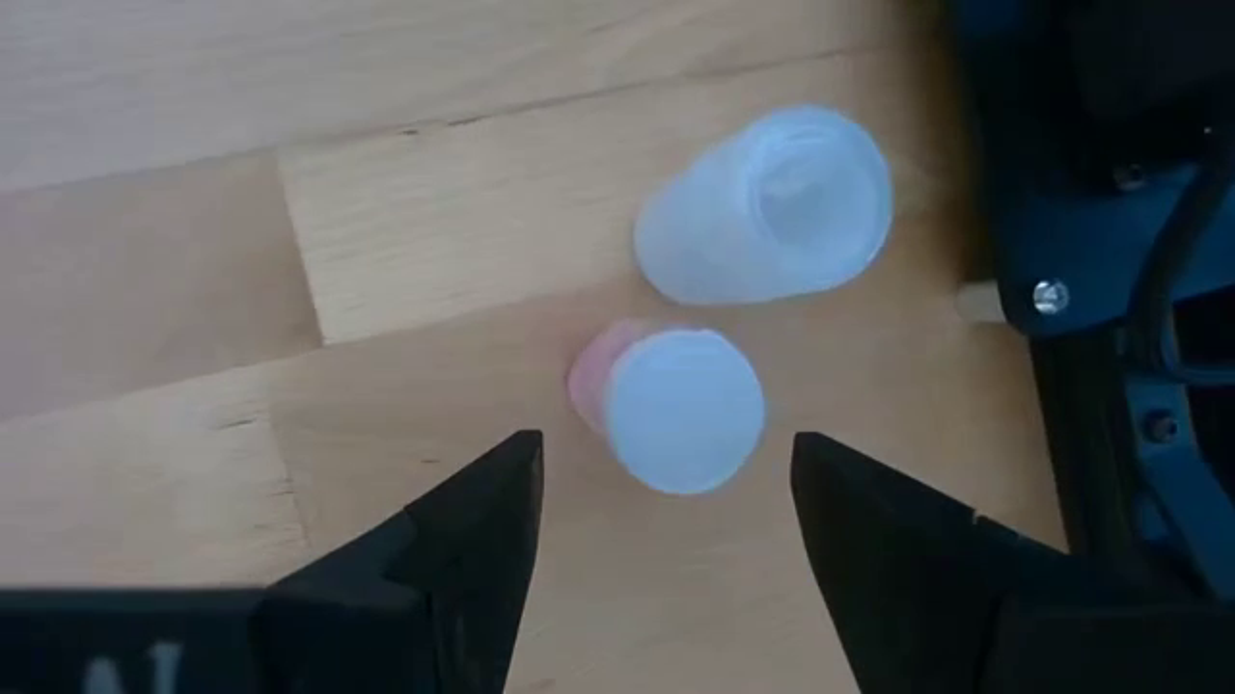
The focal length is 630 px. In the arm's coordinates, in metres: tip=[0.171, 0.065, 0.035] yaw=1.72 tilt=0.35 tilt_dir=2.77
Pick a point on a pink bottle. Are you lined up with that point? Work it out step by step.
Pink bottle: pixel (664, 403)
Going straight down, the gripper lands at: (678, 450)
Gap right in the image: about -0.005 m
Gap up in the image: about 0.010 m
Image right, in the arm's axes = (cos(yaw), sin(yaw)) = (cos(1.72), sin(1.72)) = (-0.149, 0.989)
Image up, in the arm's axes = (-sin(yaw), cos(yaw)) = (-0.989, -0.149)
Move = gap right * image right + gap up * image up = -0.005 * (-0.149, 0.989) + 0.010 * (-0.989, -0.149) = (-0.009, -0.006) m
Target = tip + move = (0.171, 0.065) + (-0.009, -0.006) = (0.162, 0.059) m
Distance to move = sqrt((-0.009)^2 + (-0.006)^2) = 0.011 m
Lined up (within 0.02 m)? 0.011 < 0.02, so yes
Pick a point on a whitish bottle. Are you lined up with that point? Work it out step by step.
Whitish bottle: pixel (774, 203)
Going straight down, the gripper lands at: (678, 450)
Gap right in the image: about 0.014 m
Gap up in the image: about 0.042 m
Image right, in the arm's axes = (cos(yaw), sin(yaw)) = (cos(1.72), sin(1.72)) = (-0.149, 0.989)
Image up, in the arm's axes = (-sin(yaw), cos(yaw)) = (-0.989, -0.149)
Move = gap right * image right + gap up * image up = 0.014 * (-0.149, 0.989) + 0.042 * (-0.989, -0.149) = (-0.044, 0.008) m
Target = tip + move = (0.171, 0.065) + (-0.044, 0.008) = (0.127, 0.073) m
Distance to move = sqrt((-0.044)^2 + 0.008^2) = 0.045 m
Lined up (within 0.02 m)? 0.045 >= 0.02, so no
